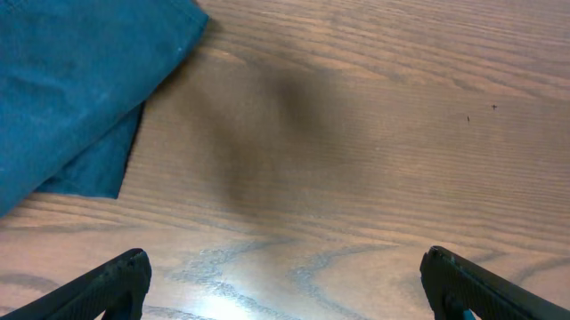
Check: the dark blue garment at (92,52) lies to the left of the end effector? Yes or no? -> Yes.
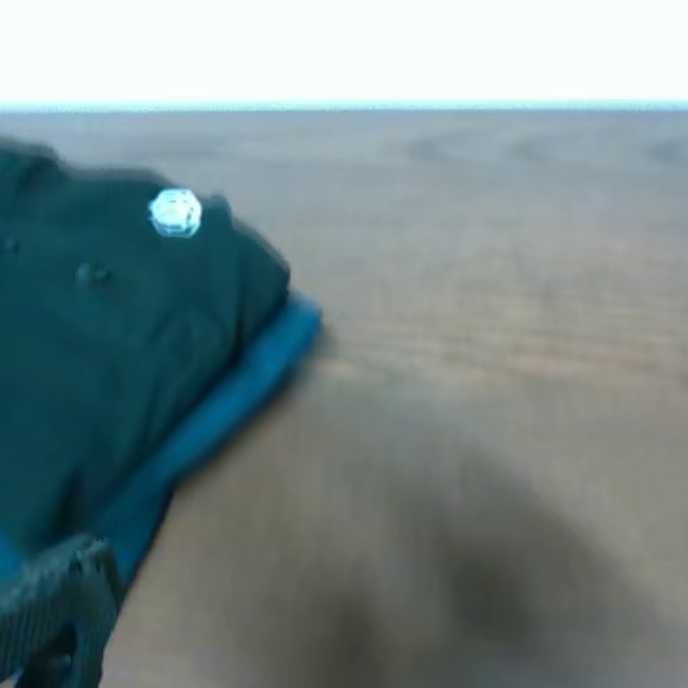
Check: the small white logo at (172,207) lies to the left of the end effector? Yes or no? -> Yes.
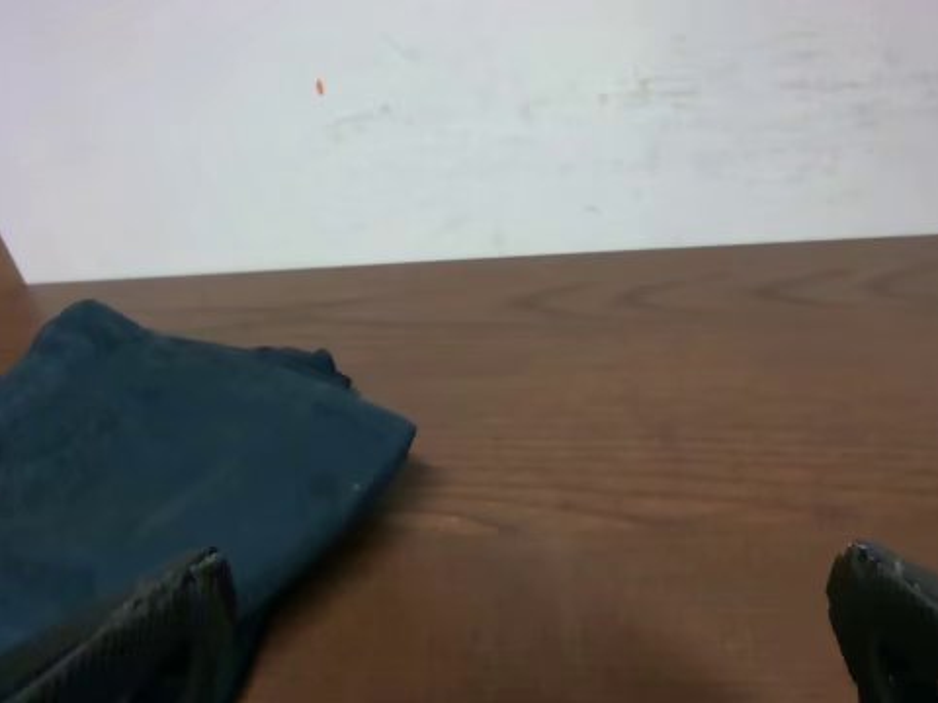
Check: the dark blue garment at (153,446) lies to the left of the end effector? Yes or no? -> Yes.
